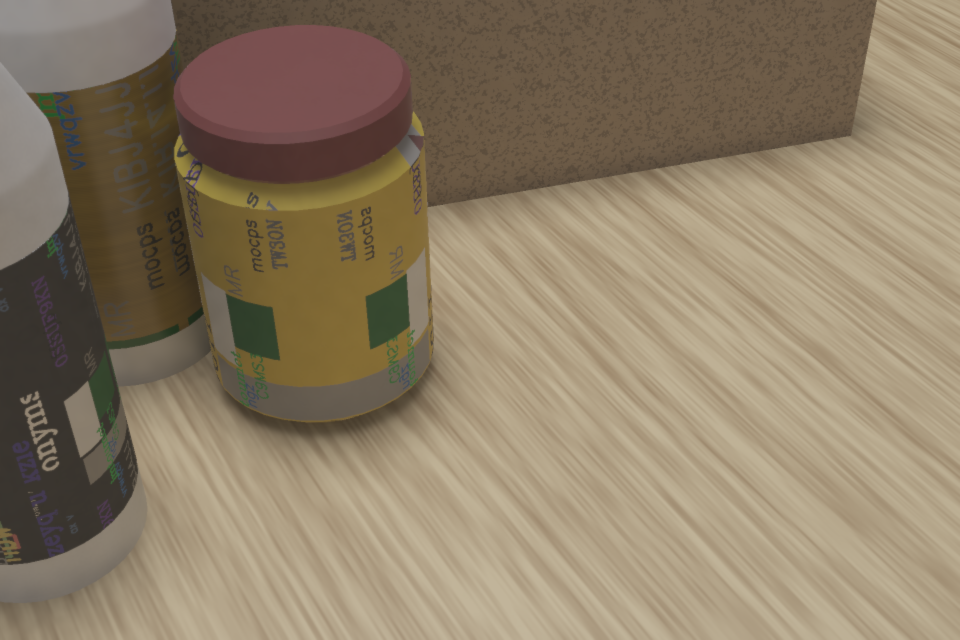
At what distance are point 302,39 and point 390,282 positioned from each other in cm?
7.2

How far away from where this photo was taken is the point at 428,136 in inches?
17.84

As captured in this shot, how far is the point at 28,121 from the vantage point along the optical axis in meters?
0.276

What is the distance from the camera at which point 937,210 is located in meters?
0.465

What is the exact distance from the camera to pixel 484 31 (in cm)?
43.4

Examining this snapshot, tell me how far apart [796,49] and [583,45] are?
0.084m

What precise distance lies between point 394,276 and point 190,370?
86 millimetres

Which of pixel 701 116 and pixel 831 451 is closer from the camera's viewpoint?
pixel 831 451

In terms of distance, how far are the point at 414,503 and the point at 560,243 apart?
0.130 m

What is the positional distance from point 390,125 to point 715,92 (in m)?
0.182

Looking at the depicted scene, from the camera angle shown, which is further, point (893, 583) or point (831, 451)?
point (831, 451)

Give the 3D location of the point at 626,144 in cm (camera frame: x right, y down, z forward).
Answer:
(5.4, -6.5, 47.9)

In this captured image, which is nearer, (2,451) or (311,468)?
(2,451)

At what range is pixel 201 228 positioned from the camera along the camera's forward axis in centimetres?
34.7

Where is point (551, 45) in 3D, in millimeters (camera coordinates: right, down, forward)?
(24, -94, 444)

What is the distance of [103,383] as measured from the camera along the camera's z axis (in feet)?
1.043

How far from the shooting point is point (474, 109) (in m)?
0.452

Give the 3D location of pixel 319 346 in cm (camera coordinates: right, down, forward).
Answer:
(-4.4, 0.7, 35.8)

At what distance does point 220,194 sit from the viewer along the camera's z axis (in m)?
0.334

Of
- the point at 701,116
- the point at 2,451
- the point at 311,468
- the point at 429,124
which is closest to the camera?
the point at 2,451

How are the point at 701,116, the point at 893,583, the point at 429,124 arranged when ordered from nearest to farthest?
the point at 893,583
the point at 429,124
the point at 701,116

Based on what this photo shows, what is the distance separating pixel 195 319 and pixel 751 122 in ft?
0.730

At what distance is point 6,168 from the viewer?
0.268m
